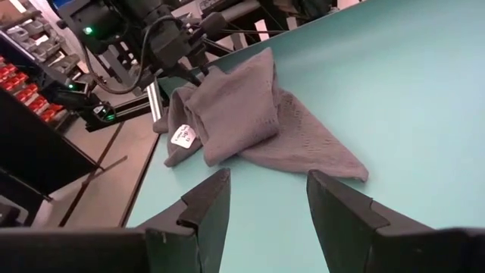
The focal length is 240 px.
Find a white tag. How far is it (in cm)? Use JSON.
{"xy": [184, 136], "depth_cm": 52.2}
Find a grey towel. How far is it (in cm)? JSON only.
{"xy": [251, 121], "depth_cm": 41.1}
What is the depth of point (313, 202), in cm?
9.6
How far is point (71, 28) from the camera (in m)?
0.357
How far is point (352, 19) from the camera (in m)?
0.604
